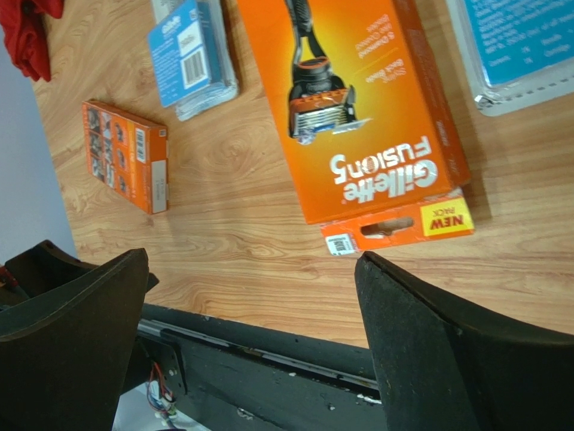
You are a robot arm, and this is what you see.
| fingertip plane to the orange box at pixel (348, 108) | 0.11 meters |
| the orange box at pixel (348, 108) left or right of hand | right |
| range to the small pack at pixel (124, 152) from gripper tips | 0.34 meters |
